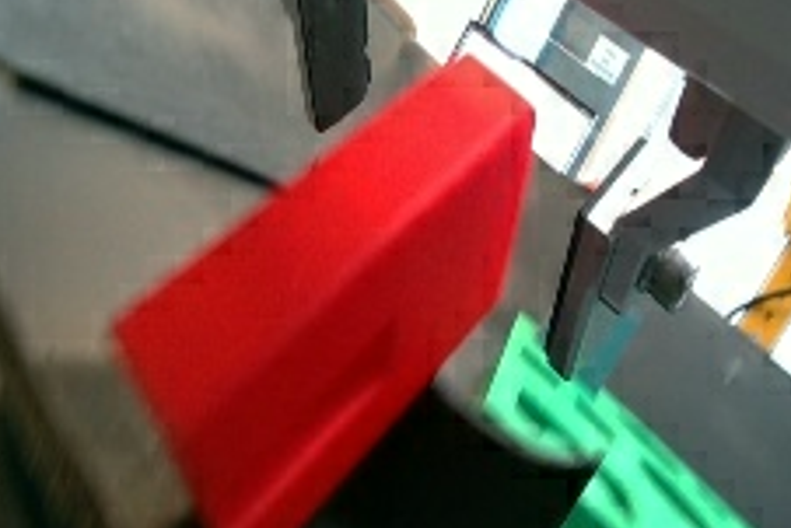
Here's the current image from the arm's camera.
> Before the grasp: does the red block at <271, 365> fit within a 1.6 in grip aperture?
nope
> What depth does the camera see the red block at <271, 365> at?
The camera is 3.8 in from the red block at <271, 365>.
